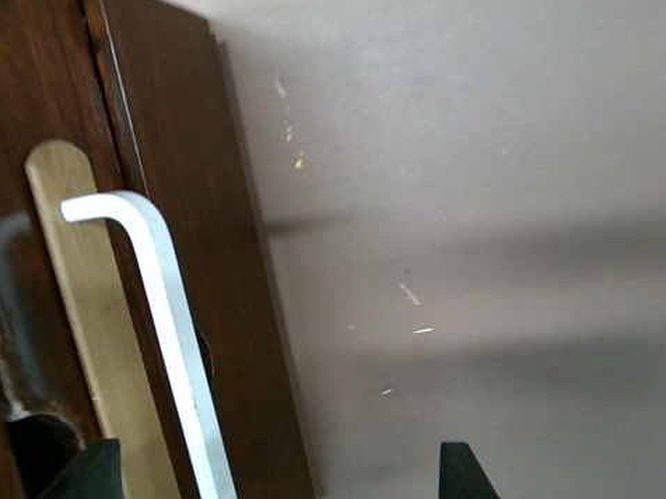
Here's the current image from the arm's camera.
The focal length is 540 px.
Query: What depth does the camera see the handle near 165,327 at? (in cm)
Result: 17.2
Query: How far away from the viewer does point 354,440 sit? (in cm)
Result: 35.1
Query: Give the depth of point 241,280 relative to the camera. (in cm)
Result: 29.7
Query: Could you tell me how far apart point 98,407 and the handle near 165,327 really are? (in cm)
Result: 4.1
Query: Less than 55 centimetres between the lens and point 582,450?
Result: Yes
